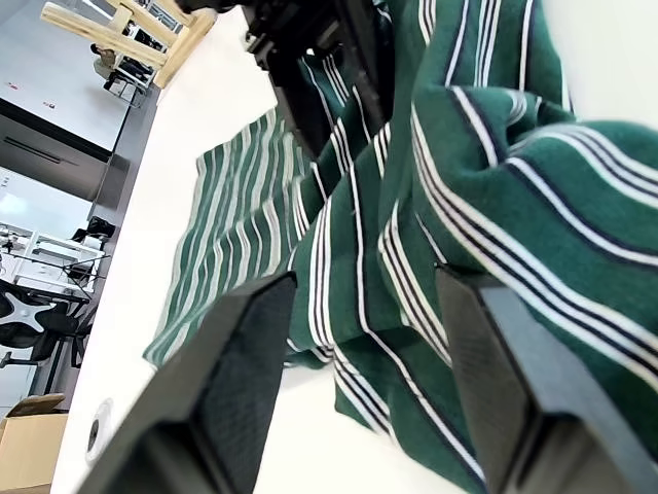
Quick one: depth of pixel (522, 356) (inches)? 2.3 inches
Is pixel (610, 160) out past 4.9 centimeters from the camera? yes
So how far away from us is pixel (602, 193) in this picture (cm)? 9.7 centimeters
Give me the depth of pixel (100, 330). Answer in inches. 18.6 inches
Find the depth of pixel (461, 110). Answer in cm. 10.9 centimeters
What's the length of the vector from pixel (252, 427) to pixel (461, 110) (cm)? 11.6 centimeters
